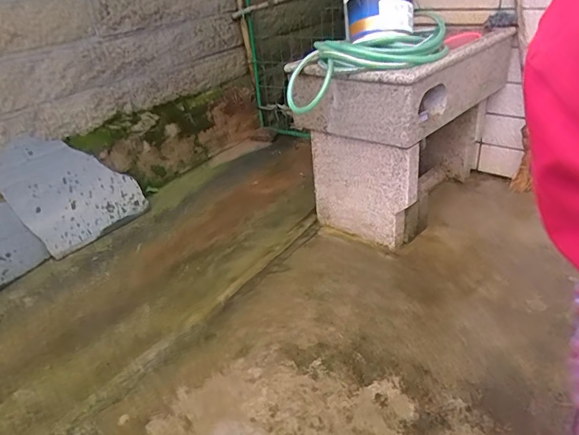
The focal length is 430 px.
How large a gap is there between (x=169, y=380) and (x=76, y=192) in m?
1.051

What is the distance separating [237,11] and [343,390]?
6.675 feet

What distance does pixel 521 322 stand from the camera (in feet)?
4.267

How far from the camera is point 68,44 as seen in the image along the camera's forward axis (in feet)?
5.976

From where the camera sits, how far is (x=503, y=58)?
1652 millimetres

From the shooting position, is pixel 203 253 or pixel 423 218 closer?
pixel 423 218

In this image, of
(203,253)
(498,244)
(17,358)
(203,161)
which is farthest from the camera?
(203,161)

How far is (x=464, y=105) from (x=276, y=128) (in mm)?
1337

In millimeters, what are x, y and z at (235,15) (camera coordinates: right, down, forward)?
(-296, -1096, 2359)

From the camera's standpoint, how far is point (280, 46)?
2558 mm

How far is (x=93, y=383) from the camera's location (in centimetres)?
134.0

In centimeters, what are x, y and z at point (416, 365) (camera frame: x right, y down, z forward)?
(34.9, 40.7, 119.7)

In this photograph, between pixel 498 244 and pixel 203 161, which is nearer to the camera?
pixel 498 244

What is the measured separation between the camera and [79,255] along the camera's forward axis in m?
1.867

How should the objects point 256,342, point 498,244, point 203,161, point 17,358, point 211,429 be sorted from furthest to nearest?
point 203,161, point 498,244, point 17,358, point 256,342, point 211,429

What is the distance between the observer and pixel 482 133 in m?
1.901

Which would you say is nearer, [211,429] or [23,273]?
[211,429]

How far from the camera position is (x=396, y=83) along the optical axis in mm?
1300

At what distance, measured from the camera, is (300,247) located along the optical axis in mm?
1718

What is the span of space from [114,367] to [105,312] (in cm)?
30.2

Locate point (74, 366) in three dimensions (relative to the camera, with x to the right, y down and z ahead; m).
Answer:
(-0.706, 0.489, 1.425)

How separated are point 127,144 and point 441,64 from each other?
1451 millimetres

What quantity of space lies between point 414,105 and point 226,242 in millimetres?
1024
